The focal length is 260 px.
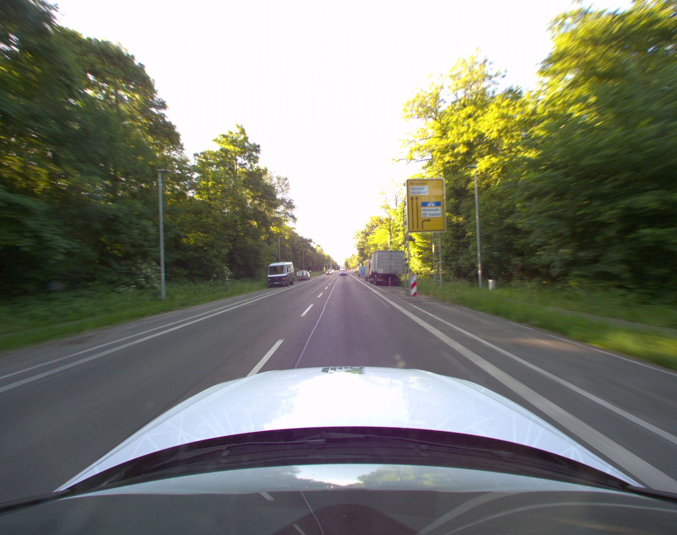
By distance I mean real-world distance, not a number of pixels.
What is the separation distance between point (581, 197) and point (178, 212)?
26791mm

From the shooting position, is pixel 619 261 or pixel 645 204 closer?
pixel 645 204

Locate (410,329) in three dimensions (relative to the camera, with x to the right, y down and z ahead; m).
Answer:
(1.80, 1.52, 6.52)

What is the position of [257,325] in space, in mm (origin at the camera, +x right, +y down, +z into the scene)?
(-2302, 1622, 7394)

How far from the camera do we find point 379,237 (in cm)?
7760

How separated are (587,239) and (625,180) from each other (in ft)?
7.34

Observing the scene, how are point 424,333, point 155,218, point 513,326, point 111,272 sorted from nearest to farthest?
point 424,333
point 513,326
point 111,272
point 155,218

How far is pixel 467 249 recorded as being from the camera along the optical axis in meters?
22.7

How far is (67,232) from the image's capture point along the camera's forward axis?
41.1ft

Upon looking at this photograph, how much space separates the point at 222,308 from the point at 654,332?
13421 millimetres

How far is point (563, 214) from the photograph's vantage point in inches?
401

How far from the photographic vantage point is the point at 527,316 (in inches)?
292

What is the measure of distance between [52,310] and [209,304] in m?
6.20

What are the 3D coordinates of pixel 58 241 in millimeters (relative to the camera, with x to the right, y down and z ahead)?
(-12007, -1110, 11272)

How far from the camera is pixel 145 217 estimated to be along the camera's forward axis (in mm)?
18012

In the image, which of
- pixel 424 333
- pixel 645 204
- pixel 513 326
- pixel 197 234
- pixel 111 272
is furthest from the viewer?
pixel 197 234

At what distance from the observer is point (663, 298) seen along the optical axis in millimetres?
8831

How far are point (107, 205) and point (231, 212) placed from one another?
43.8ft

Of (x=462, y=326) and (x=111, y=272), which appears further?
(x=111, y=272)

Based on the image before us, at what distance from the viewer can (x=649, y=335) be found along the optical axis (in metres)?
5.09

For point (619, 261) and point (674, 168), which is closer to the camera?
point (674, 168)

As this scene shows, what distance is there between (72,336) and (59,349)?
204cm

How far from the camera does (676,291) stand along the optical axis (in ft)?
28.2
